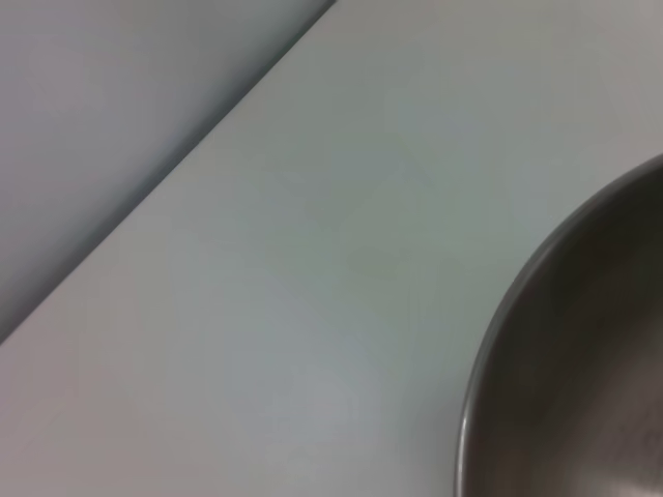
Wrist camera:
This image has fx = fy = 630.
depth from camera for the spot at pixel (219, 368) 27.4 cm
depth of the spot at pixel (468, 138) 31.2 cm
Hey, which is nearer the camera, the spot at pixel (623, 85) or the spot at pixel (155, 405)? the spot at pixel (155, 405)
